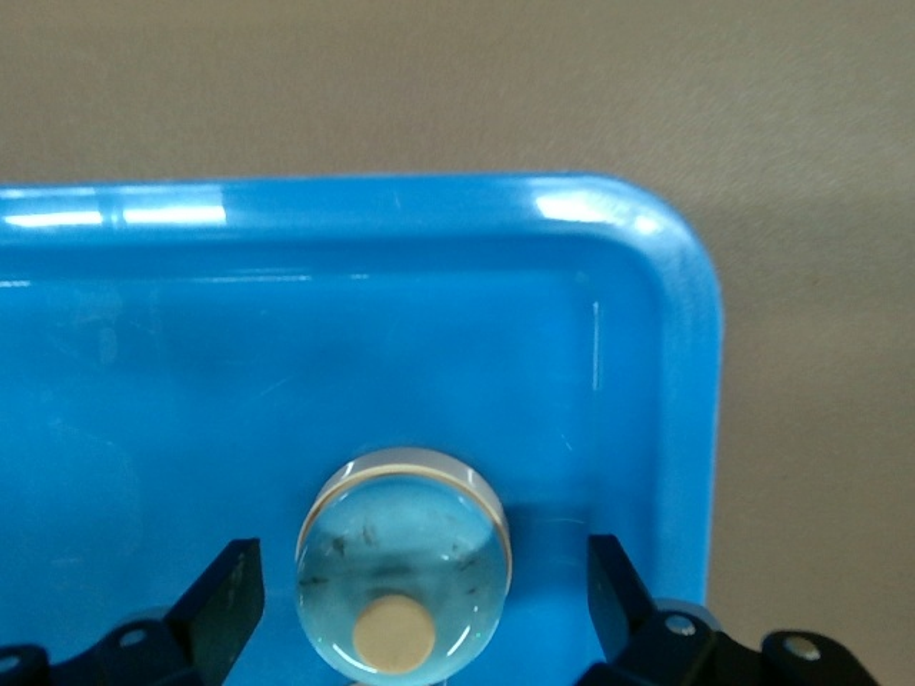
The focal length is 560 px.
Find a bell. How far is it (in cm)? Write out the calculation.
Pixel: (406, 566)
Opposite edges: (296, 566), (511, 566)
Size in the image = 511 - 296 = 215 px
True size ≈ 5.7 cm
Depth = focal length · true size / size in the image = 560 · 5.7 / 215 = 14.8 cm
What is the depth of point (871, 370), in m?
0.17
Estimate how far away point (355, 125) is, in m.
0.15
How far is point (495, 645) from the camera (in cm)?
17.9
